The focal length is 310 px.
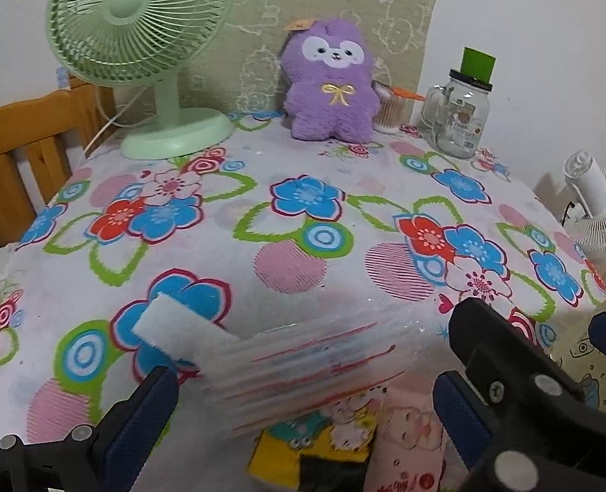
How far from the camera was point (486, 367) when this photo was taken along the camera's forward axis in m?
0.061

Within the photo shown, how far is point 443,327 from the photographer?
0.649 feet

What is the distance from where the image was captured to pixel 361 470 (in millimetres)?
107

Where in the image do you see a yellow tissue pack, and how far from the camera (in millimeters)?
(311, 455), 112 millimeters

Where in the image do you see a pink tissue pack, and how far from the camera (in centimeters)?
(406, 461), 12.0 centimeters

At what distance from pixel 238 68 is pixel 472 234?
0.450 metres

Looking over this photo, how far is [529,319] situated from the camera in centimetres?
20.6

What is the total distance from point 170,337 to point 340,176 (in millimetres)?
259

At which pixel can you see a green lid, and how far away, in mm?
(477, 65), 355 mm

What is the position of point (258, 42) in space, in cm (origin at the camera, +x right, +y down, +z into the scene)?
(-7.5, -35.0, 43.8)

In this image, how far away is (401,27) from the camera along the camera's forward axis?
0.429 metres

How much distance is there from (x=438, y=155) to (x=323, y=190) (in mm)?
251

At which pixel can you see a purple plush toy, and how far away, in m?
(330, 81), 0.385 m

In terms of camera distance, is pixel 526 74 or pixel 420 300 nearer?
pixel 420 300

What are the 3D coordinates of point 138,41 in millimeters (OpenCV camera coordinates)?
(-168, -219, 234)

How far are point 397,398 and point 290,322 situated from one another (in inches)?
3.26

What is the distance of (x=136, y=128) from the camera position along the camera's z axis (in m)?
0.403

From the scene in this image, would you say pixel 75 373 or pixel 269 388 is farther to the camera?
pixel 75 373

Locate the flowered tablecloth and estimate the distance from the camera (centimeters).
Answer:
(301,231), 26.5 centimeters

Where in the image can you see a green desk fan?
[141, 32]

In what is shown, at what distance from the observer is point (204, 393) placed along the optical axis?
151 mm

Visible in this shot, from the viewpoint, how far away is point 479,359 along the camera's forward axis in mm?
65

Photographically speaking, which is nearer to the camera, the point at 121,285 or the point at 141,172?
the point at 121,285
